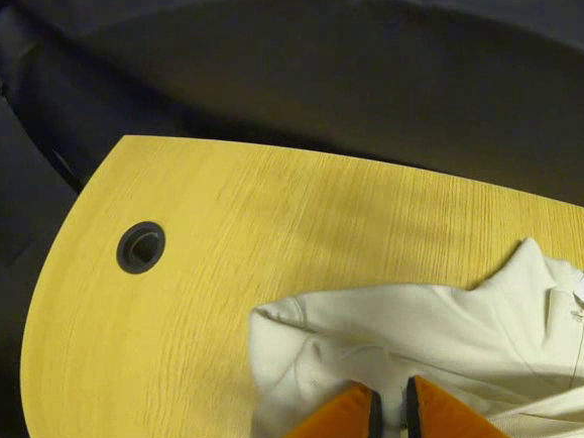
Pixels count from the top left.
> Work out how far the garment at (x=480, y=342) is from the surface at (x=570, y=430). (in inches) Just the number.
4.7
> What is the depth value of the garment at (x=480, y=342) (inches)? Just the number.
7.5
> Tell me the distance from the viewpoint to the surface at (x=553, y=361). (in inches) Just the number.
6.7
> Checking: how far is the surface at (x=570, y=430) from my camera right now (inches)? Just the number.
4.7
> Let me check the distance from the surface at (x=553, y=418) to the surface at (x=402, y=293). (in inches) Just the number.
6.7
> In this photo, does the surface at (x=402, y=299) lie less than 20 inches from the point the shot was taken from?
yes
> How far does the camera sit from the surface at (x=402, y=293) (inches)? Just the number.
8.8
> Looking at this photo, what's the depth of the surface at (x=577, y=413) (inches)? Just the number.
5.0
